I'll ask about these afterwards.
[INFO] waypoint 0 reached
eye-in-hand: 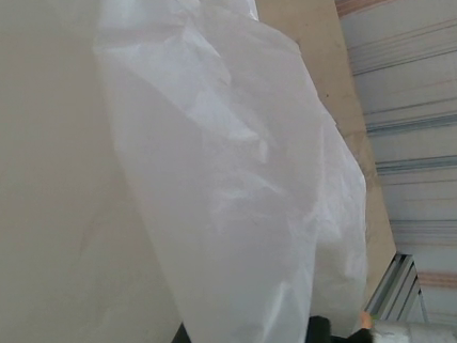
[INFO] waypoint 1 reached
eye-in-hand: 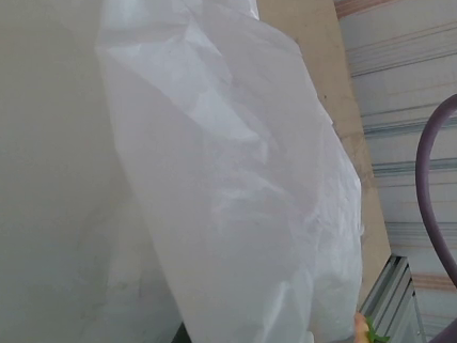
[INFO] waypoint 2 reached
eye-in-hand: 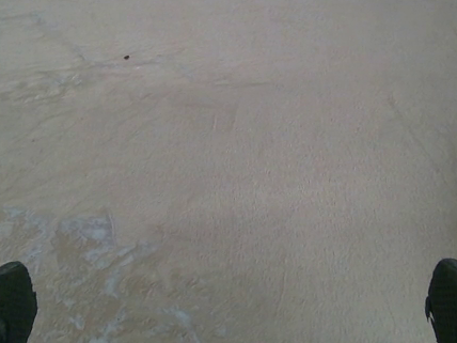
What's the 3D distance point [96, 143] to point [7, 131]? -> 1.9 inches.
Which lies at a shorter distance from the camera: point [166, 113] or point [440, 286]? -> Point [440, 286].
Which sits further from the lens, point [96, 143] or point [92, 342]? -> Point [96, 143].
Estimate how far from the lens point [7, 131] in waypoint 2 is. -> 8.1 inches.
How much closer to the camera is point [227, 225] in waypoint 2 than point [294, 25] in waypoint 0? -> 14.1 inches.
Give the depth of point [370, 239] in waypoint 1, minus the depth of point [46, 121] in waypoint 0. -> 16.5 inches.
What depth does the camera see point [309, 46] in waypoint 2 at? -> 9.4 inches.
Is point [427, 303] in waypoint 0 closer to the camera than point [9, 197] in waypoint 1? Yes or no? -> No.
